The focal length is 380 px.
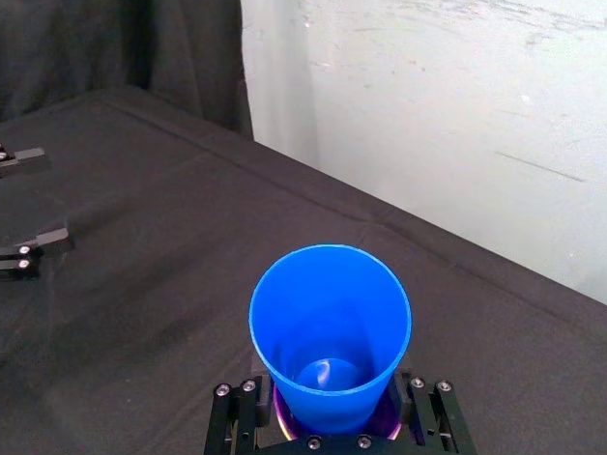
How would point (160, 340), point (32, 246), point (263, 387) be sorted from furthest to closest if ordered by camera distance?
point (160, 340), point (32, 246), point (263, 387)

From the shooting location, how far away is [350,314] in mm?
179

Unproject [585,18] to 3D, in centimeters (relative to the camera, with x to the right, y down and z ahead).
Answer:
(31.9, -23.6, 43.1)

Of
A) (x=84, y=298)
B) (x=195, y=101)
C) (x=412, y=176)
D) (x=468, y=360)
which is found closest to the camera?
(x=468, y=360)

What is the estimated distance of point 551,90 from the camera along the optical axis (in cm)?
48.7

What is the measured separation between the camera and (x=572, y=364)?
0.28m

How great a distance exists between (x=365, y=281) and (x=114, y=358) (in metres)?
0.24

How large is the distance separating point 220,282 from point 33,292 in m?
0.18

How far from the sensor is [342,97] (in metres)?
0.74

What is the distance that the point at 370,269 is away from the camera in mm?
163

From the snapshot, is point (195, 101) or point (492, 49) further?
point (195, 101)

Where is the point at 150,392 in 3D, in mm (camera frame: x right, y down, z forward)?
(-113, 122, 278)

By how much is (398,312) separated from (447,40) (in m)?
0.53

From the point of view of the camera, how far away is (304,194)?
445mm

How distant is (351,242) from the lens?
385mm

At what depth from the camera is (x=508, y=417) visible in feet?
0.84

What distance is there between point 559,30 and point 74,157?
0.64m

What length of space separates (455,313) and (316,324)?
0.18 meters

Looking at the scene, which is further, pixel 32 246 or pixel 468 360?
pixel 468 360

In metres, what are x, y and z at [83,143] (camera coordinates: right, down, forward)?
(-0.322, -0.123, 0.558)

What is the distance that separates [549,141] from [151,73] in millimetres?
715

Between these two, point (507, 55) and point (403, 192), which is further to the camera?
point (403, 192)

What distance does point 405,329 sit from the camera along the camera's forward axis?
14.5 cm
